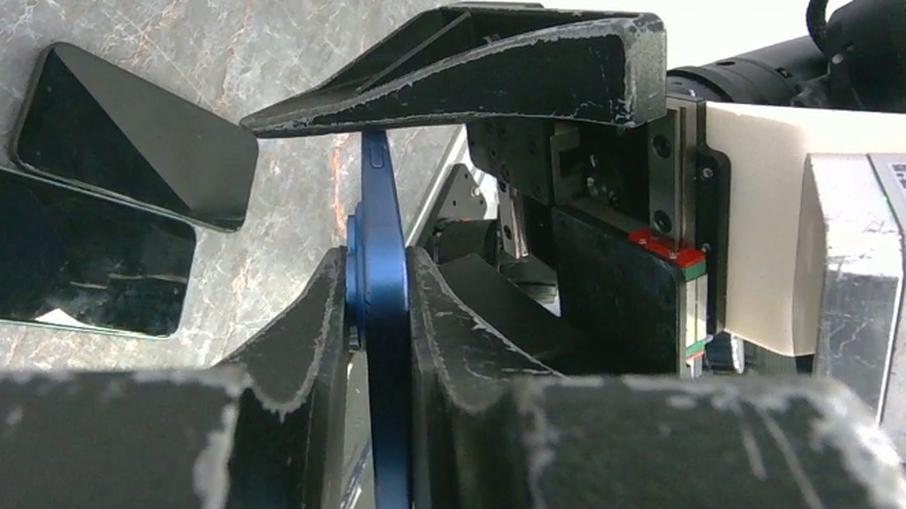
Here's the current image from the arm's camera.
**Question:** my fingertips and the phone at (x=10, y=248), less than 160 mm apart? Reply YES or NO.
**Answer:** NO

